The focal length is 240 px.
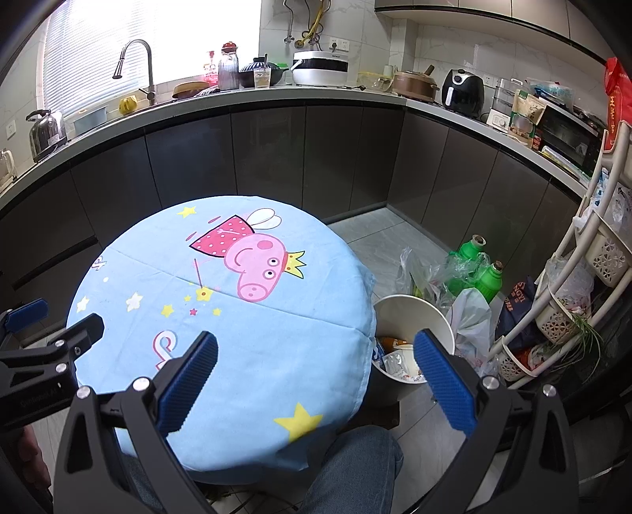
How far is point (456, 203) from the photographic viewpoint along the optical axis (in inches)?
46.03

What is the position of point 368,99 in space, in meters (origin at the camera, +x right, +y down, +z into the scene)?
(0.263, -0.836, 1.016)

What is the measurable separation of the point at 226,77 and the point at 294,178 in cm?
66.0

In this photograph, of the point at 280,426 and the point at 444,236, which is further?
the point at 444,236

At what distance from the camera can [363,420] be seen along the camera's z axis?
1.638ft

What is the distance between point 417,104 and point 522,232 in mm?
904

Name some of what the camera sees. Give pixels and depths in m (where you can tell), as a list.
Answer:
- trash (399, 359): 0.490 m
- tall tap (150, 70)
- black air fryer (462, 93): 0.961 m
- white wire rack (572, 276)
- white bin (411, 312): 0.501 m
- kettle (46, 132)

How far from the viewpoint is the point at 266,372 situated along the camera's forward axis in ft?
0.86

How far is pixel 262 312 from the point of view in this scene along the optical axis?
1.072 feet

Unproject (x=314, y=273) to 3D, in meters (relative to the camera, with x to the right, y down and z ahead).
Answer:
(-0.005, 0.017, 0.385)

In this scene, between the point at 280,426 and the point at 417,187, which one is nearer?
the point at 280,426

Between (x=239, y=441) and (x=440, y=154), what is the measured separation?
4.752ft

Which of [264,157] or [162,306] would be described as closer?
[162,306]

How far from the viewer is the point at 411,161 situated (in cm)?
132.6

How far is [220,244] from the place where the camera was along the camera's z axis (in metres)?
0.43

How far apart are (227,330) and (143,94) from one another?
1.33 metres

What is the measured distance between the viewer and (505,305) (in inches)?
29.84

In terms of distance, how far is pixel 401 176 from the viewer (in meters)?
1.44
